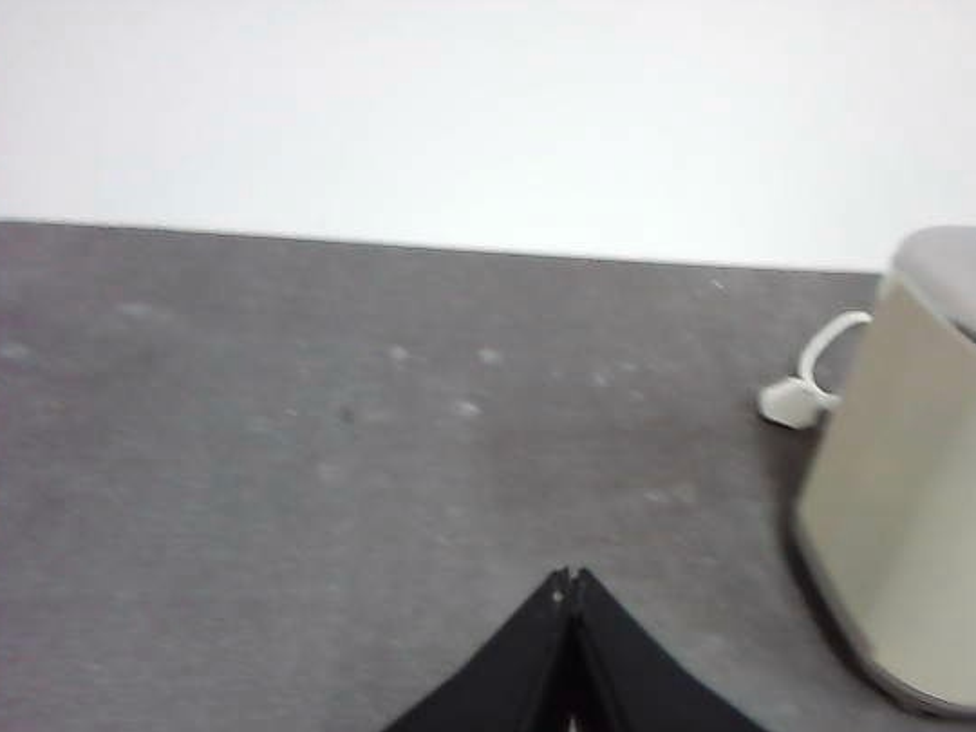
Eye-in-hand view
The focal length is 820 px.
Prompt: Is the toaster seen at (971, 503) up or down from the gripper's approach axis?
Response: down

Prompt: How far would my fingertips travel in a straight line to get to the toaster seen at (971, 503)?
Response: around 240 mm

